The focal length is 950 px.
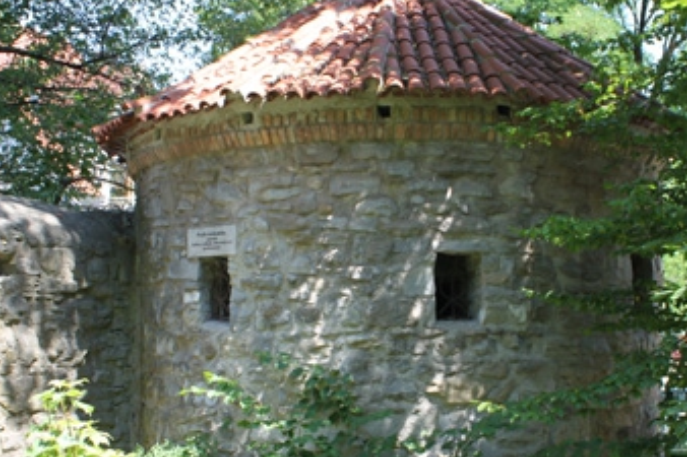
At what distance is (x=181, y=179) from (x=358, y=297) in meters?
1.87

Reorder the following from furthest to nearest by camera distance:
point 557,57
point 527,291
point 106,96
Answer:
point 106,96
point 557,57
point 527,291

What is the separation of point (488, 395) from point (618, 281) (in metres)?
1.62

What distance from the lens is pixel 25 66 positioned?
14144 mm

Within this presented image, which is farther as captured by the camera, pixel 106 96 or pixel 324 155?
pixel 106 96

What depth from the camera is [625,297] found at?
6.70 metres

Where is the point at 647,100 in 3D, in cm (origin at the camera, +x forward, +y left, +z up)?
(637, -202, 85)

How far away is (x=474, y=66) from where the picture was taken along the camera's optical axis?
22.2 feet

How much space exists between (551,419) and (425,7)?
3709 mm

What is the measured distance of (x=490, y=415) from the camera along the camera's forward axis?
608 cm

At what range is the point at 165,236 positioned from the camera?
7.77 meters

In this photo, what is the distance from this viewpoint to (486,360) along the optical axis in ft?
21.8

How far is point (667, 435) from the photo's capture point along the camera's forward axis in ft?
17.2

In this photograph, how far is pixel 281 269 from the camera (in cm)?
689

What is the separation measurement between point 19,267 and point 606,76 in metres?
4.61

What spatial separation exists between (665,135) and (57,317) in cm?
485

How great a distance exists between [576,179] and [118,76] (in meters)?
9.23

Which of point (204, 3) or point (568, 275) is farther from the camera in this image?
point (204, 3)

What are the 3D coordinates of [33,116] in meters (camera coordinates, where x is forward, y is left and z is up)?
(13.49, 4.35, 1.56)

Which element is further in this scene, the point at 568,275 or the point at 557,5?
the point at 557,5

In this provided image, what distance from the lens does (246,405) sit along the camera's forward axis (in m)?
6.48

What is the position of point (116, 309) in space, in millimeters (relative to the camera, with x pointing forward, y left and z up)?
(8156, 1943, -699)

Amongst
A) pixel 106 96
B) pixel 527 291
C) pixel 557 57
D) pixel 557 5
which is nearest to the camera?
pixel 527 291
